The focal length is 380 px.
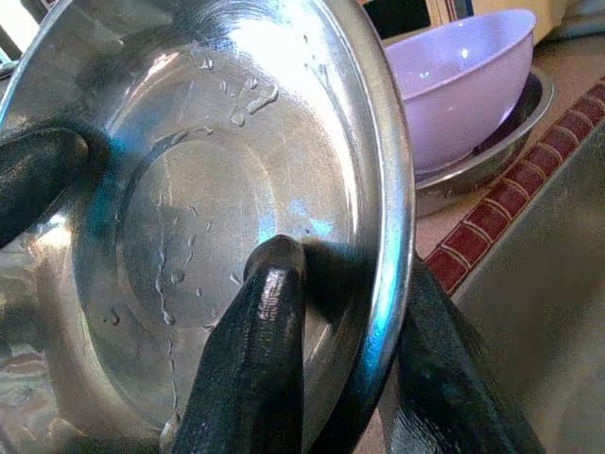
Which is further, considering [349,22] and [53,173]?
[53,173]

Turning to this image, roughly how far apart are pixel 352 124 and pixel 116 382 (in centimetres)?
12.0

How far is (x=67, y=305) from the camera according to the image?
0.15 metres

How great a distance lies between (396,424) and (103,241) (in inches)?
5.08

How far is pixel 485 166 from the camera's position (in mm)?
197

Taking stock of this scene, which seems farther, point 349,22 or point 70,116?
point 70,116

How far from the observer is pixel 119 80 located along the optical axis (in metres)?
0.14

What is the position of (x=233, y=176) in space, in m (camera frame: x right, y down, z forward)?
(-0.021, -0.015, 0.121)

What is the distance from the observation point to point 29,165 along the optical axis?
0.12m

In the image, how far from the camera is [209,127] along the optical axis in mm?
127

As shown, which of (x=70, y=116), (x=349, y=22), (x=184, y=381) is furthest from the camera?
(x=70, y=116)

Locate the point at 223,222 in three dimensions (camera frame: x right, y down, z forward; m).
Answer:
(-0.025, 0.000, 0.121)

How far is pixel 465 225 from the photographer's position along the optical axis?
0.20m

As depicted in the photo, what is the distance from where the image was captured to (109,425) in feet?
0.42

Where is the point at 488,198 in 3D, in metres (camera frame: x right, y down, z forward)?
(0.103, -0.013, 0.209)

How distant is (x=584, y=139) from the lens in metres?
0.23

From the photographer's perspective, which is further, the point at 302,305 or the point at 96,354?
the point at 96,354

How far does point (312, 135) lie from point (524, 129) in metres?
0.15

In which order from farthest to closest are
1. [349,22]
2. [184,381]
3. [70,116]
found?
[70,116]
[184,381]
[349,22]

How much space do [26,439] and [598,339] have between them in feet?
1.08

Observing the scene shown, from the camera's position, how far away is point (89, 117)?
0.14m

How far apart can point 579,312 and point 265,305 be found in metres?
0.29

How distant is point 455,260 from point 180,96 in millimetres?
147
